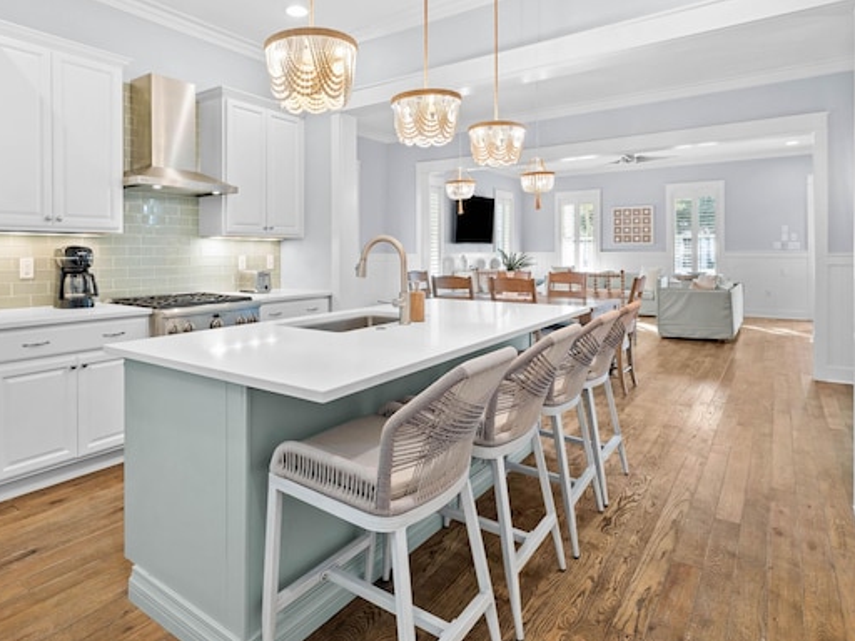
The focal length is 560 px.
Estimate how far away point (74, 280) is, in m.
3.330
